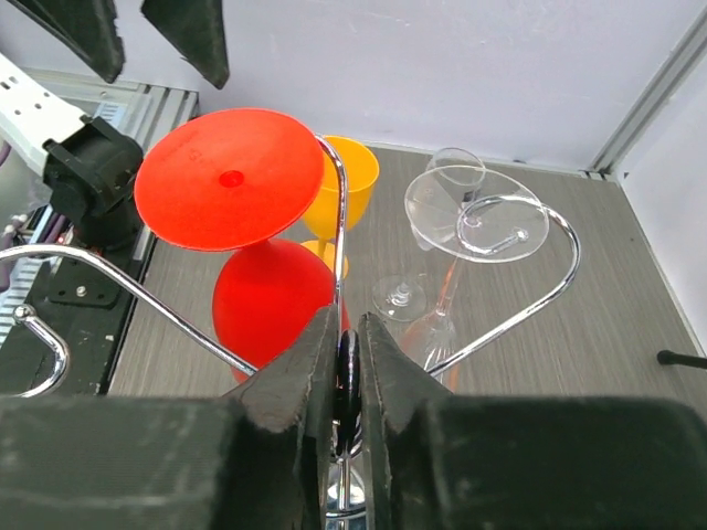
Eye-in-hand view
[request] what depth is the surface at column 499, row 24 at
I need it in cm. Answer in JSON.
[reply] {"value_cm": 68.3}
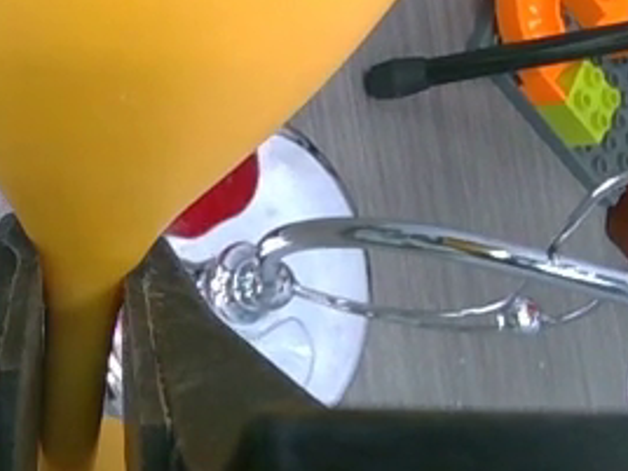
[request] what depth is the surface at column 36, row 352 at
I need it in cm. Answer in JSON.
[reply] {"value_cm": 10.2}
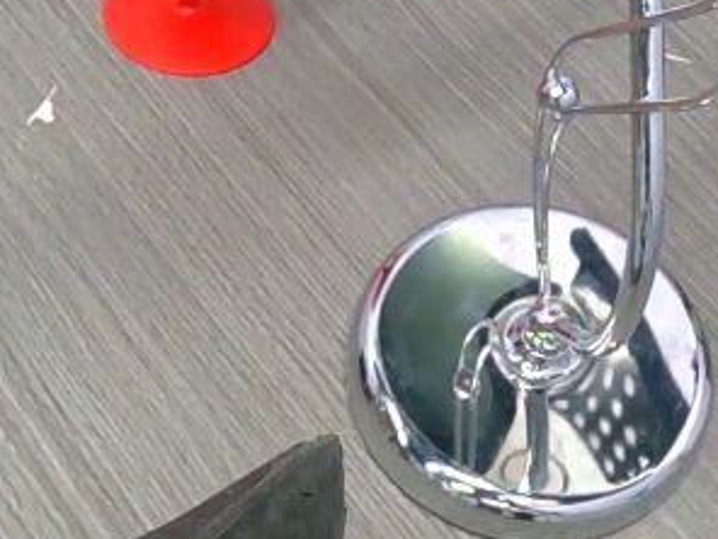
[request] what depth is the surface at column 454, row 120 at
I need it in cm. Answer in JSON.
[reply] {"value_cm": 49.7}
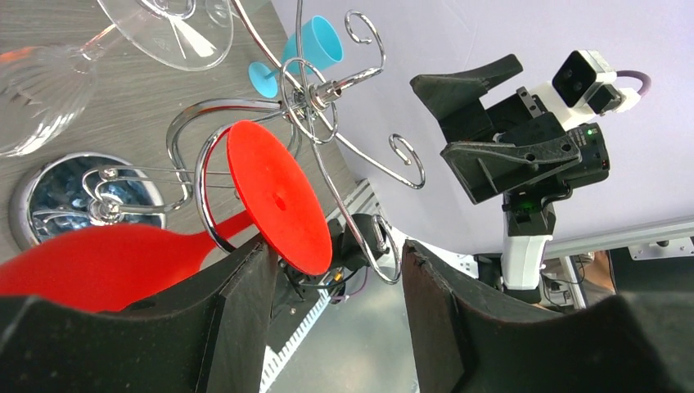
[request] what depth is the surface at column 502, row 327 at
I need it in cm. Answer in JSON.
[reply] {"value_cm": 5.5}
